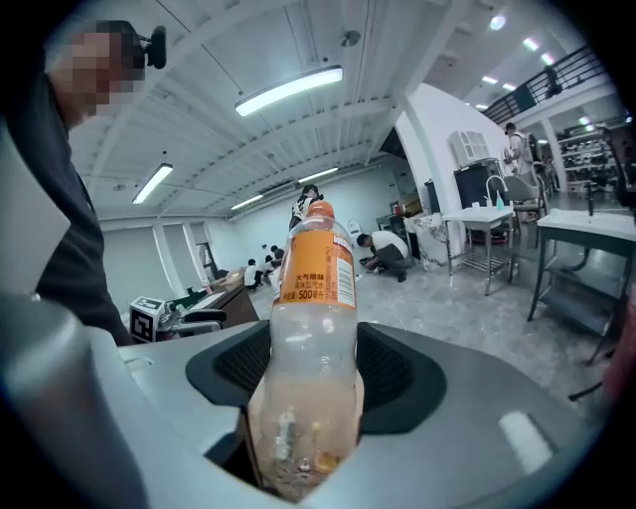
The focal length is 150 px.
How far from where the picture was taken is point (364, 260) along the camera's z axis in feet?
10.293

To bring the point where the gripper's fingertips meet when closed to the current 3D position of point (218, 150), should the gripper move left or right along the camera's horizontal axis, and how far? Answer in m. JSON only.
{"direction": "left", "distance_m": 1.617}

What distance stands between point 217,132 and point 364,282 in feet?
10.486

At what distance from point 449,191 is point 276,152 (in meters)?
3.148

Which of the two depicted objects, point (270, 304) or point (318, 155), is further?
point (318, 155)

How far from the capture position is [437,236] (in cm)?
179.1

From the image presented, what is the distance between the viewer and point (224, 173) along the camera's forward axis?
8.959 ft

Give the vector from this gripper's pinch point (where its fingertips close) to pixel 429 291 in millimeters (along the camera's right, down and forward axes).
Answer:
(1357, 452, 1378)

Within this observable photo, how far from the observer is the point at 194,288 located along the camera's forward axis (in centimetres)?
349.5

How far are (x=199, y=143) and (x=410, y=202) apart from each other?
13.075 ft

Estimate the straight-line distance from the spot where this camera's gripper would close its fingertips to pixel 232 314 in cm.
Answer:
155.7

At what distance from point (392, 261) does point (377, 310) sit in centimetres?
85.5

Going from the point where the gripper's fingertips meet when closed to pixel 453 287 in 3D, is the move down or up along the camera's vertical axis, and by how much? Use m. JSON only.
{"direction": "down", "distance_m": 0.394}

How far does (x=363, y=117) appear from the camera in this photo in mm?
2225

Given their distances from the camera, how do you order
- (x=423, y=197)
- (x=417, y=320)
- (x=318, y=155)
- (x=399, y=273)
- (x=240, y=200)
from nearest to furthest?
(x=417, y=320) → (x=399, y=273) → (x=423, y=197) → (x=318, y=155) → (x=240, y=200)

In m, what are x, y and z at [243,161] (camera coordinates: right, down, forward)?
(-1.459, -1.789, 2.644)

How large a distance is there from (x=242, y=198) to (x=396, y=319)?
4.702m

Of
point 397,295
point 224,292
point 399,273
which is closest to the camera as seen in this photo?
point 224,292

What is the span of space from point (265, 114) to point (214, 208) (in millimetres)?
3517

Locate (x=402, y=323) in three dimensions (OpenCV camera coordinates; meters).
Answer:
(0.831, 0.709, 1.220)

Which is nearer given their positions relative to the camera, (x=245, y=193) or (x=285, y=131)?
(x=285, y=131)

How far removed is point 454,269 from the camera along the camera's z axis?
5.354 feet

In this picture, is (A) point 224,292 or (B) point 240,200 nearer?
(A) point 224,292

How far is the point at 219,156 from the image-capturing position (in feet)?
7.014

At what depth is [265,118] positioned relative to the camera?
1733 millimetres

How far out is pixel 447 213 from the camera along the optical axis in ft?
5.312

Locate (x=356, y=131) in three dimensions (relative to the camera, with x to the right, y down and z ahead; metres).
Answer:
(0.885, -2.541, 2.702)
